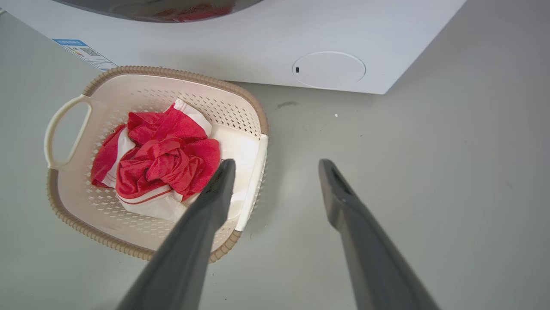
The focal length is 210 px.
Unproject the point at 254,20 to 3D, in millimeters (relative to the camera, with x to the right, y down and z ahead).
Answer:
(-24, -170, 268)

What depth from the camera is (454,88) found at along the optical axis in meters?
0.393

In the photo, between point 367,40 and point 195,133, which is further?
point 195,133

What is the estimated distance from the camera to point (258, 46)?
0.317 metres

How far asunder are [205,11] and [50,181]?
1.053ft

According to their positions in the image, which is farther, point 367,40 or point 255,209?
point 255,209

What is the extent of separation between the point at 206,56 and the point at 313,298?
1.474 feet

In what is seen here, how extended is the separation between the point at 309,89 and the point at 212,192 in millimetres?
394

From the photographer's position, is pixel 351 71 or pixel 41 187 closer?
pixel 351 71

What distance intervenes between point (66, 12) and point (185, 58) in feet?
0.564

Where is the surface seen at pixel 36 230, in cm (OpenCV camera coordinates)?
(-52.9, 16.9, 44.6)

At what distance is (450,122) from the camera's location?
384 mm

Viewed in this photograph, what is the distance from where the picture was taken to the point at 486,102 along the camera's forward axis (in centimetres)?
37.9

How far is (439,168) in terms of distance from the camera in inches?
14.68

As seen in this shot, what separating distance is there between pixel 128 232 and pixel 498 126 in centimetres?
64.1

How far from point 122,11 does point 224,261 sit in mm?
400

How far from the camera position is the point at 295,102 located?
438 mm

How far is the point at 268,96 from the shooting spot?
0.448 metres

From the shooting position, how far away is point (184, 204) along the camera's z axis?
391 millimetres

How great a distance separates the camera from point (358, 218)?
76 millimetres

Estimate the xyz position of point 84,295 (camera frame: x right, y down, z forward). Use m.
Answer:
(-0.371, 0.278, 0.397)
